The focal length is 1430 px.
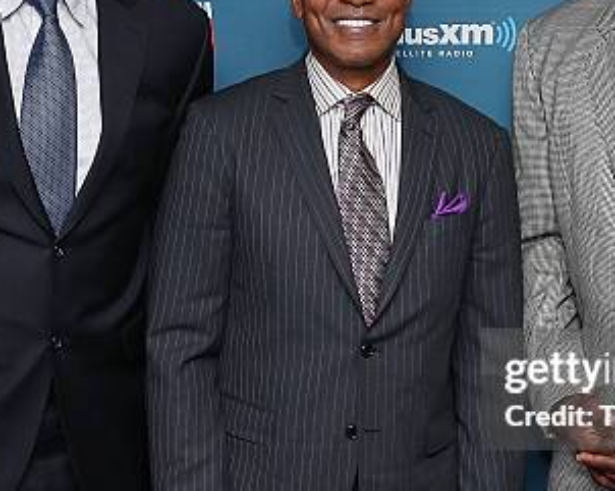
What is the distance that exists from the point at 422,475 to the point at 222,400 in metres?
0.34

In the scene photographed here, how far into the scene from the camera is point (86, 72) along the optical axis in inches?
93.3

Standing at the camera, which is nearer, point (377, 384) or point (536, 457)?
point (377, 384)

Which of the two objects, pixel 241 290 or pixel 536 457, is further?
pixel 536 457

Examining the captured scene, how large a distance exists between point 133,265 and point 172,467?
374 mm

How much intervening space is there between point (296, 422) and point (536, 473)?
0.83m

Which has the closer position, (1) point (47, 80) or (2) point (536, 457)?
(1) point (47, 80)

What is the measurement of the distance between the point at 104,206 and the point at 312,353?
42 cm

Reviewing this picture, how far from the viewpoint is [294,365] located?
87.5 inches

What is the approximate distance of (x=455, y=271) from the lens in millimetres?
2278

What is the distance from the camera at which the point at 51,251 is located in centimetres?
228

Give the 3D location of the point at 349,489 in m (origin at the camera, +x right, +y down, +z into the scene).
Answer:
(0.06, 0.38, 2.22)

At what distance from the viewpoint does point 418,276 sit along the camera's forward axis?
2240 millimetres

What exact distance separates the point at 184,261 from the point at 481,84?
3.05 feet

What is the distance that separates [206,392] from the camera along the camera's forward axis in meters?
2.24

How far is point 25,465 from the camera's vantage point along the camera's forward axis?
2.30 m

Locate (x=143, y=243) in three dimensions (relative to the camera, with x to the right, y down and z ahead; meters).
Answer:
(-0.28, 0.00, 2.43)

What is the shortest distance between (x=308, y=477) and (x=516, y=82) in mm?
816

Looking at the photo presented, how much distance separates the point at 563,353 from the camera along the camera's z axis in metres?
2.40

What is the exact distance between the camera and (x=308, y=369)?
2.22m

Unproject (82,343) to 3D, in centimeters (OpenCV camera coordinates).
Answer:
(-36, 16, 232)
